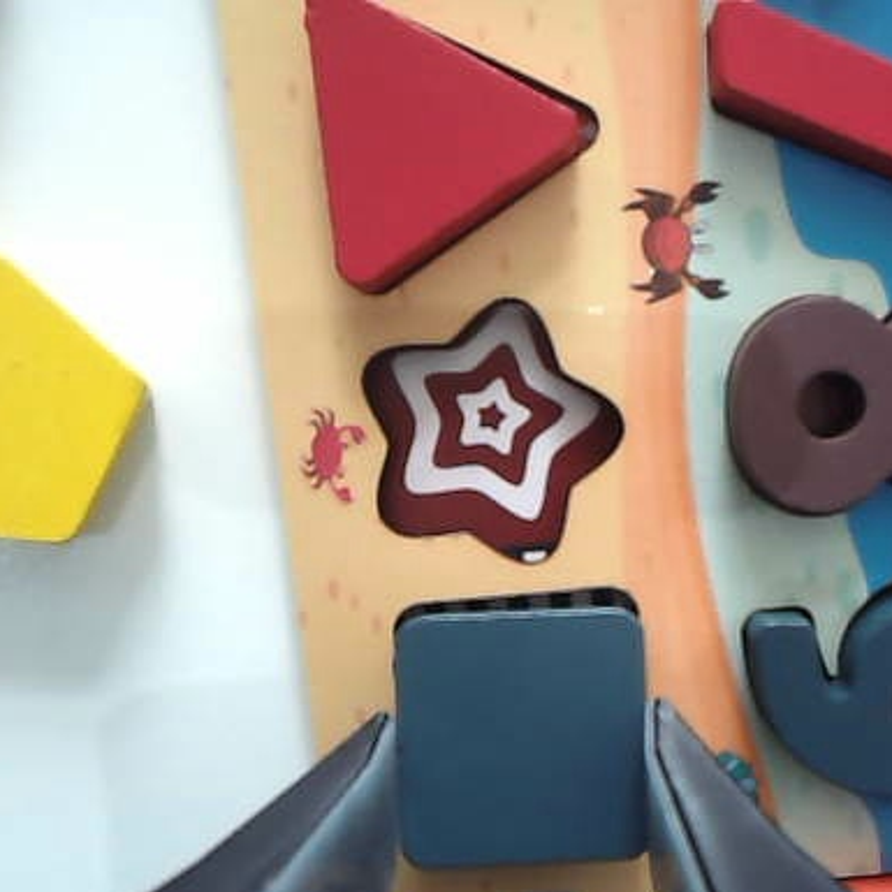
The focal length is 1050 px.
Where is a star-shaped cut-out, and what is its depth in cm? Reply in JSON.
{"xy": [459, 473], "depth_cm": 14.5}
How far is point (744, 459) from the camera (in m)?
0.14
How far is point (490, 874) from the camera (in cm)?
15.0
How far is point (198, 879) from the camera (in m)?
0.10
